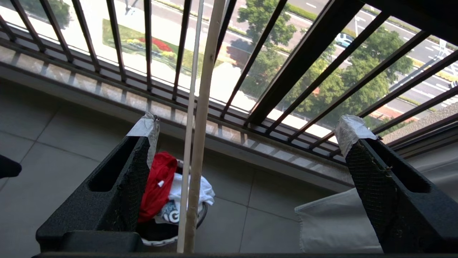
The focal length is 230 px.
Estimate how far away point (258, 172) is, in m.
1.413
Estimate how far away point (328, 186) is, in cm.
133.1
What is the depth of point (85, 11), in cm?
83.9
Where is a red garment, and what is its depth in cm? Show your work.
Position in the image: (155, 199)
Edge pixels: (150, 219), (167, 152)
Size in pixels = sqrt((167 - 150)^2 + (219 - 152)^2) = 69 px
Real size: about 26.8 cm
Distance from the camera = focal length * real size / size in pixels = 230 * 26.8 / 69 = 89.3 cm
